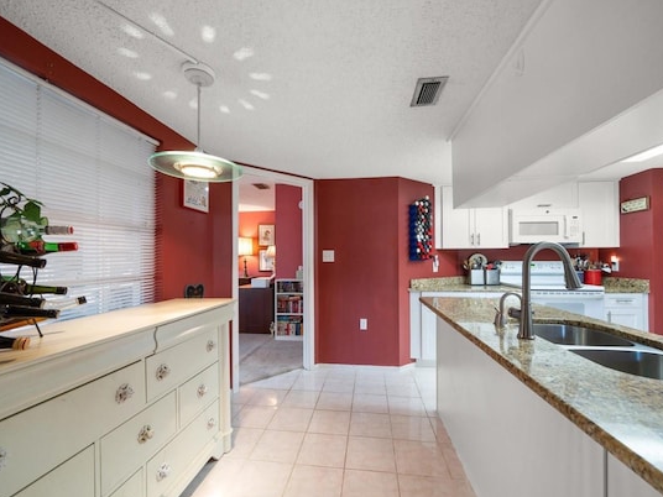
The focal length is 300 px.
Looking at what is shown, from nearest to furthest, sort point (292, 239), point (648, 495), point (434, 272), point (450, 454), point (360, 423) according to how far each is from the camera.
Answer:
point (648, 495), point (450, 454), point (360, 423), point (434, 272), point (292, 239)

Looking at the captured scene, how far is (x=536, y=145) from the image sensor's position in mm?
1294

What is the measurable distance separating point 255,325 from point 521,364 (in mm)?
4648

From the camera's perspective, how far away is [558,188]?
356cm

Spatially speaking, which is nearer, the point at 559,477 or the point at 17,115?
the point at 559,477

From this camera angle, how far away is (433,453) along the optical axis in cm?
192

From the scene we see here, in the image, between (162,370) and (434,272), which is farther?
(434,272)

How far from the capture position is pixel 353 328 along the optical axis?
11.5 ft

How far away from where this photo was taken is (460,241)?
3.75 m

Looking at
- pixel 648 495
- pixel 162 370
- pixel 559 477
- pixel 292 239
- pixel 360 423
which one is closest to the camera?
pixel 648 495

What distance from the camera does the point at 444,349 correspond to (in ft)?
7.36

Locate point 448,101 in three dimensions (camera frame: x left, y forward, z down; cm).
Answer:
(-71, 182, -89)

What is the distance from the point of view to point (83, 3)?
1140 millimetres

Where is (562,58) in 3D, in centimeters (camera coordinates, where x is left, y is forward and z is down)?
(-84, 109, -69)

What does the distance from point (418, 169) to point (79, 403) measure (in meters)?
3.14

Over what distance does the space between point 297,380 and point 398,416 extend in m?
1.18

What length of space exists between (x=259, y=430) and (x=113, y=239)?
1.64 metres

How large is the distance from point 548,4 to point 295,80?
1.12 meters

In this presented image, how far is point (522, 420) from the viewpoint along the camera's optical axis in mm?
1106

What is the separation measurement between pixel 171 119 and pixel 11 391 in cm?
180

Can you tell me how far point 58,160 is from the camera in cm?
144

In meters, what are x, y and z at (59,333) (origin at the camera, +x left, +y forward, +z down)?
(1.01, 1.12, 0.32)
